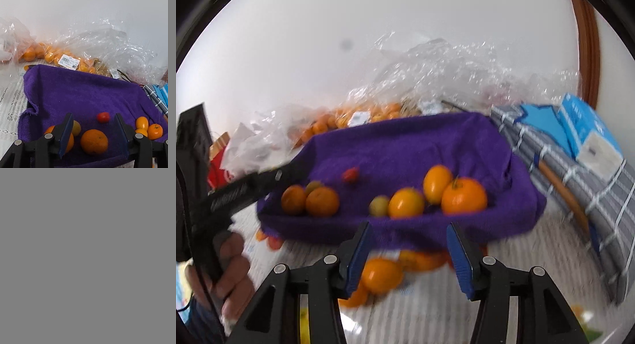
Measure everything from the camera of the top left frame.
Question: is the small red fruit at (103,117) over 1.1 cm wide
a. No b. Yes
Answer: b

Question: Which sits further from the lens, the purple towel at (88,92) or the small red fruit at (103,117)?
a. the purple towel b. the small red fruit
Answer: a

